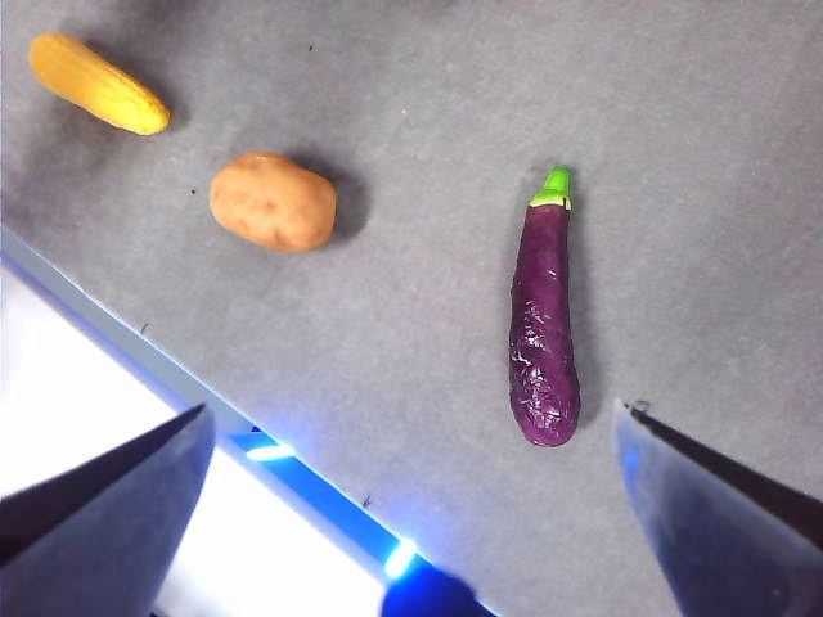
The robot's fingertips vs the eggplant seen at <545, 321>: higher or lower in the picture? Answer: lower
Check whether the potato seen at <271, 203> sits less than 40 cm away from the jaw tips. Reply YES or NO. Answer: YES
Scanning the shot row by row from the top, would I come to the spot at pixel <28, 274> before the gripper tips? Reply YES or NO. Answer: YES
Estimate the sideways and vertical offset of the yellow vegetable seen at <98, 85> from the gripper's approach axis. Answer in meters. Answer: left: 0.239 m; up: 0.070 m
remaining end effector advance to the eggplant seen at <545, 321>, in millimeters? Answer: about 200 mm
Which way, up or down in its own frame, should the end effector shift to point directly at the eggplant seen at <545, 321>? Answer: down
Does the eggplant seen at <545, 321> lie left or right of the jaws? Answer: right
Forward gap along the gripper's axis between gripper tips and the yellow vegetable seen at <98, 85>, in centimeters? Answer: about 34.8 cm
